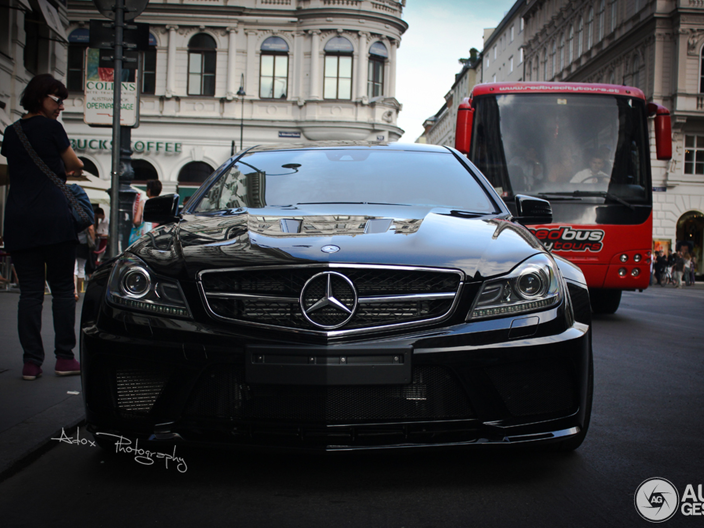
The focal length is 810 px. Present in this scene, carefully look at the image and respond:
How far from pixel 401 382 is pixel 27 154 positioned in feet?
11.1

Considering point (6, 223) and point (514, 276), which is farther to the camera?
point (6, 223)

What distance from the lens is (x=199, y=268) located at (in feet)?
10.3

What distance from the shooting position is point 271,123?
32.9m

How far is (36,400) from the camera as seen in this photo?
4.55 metres

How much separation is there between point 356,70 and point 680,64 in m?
15.2

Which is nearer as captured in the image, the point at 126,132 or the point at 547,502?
the point at 547,502

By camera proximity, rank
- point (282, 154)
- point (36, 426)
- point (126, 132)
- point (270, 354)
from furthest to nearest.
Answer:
point (126, 132) → point (282, 154) → point (36, 426) → point (270, 354)

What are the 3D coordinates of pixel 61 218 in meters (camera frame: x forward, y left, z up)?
(5.14, 1.84, 0.29)

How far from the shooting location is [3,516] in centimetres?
278

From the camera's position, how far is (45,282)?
5279 mm

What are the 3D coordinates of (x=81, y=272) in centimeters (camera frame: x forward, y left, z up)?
(1453, 486, -15)

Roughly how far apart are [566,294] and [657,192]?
36.6 meters

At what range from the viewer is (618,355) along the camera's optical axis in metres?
7.21

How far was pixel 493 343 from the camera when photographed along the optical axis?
2.97 metres

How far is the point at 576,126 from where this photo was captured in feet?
36.8

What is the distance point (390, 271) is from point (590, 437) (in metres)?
1.58

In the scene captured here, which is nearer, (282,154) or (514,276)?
(514,276)

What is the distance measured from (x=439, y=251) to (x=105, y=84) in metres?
5.54

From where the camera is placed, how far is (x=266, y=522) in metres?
2.71

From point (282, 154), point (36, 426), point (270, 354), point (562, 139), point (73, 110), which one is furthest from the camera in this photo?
point (73, 110)

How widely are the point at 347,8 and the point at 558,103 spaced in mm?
23069

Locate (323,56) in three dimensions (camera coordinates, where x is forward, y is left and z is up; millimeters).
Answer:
(33001, 1171, 8458)
